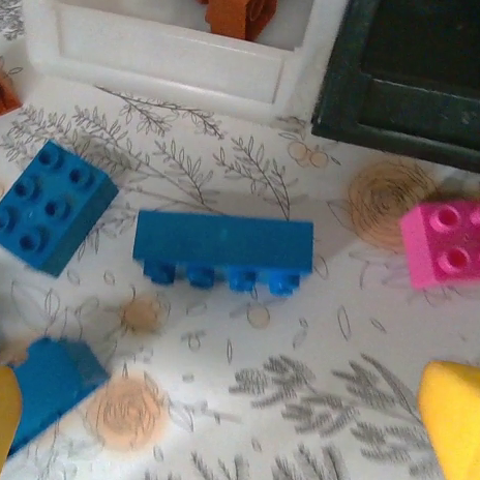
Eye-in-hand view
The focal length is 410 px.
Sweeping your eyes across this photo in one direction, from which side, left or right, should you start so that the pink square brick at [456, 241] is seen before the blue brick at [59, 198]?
Right
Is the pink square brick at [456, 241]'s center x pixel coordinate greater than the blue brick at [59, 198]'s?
Yes
